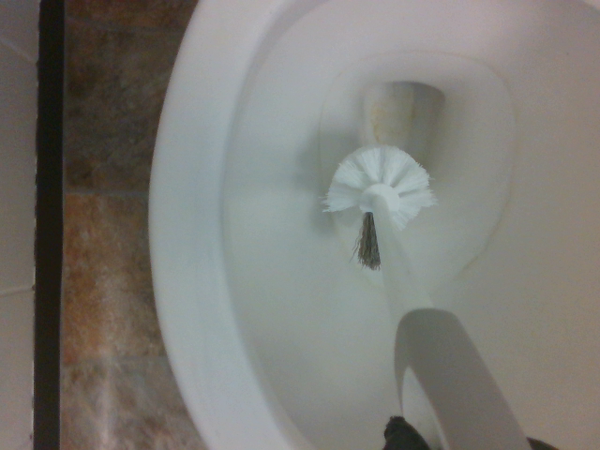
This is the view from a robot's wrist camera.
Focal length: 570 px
Question: Taking depth into account, what's the distance between point (x=9, y=132) and point (x=185, y=80) (millimetres)? Number only.
Answer: 325

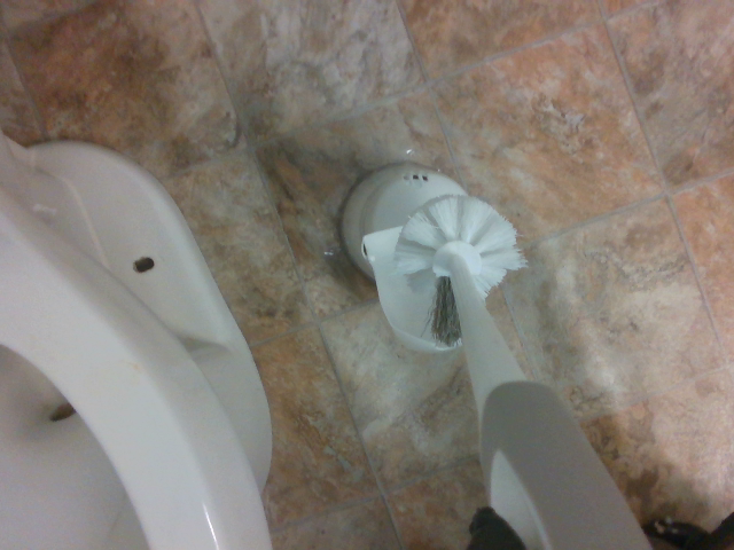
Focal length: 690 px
Question: Taking depth into account, what's the distance between the tiled floor seen at (x=596, y=138) and the small white brush holder seen at (x=384, y=211) (millimetres)? Number only.
Answer: 295

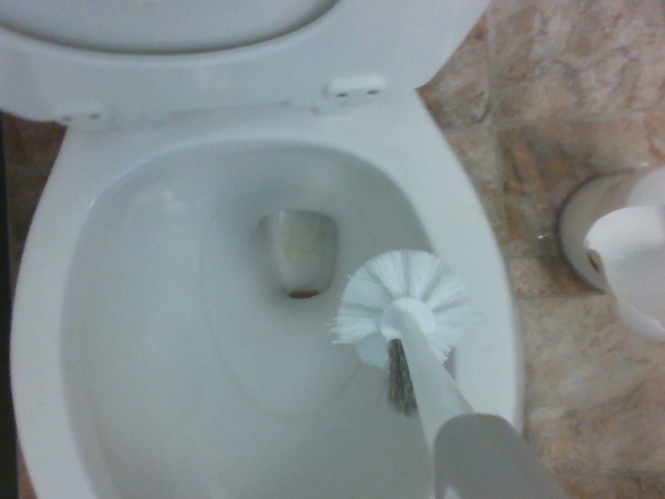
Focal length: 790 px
Question: Taking depth into account, what's the distance between point (x=148, y=199) and the oval bowl seen at (x=37, y=350) (millimetres)? Number only.
Answer: 146

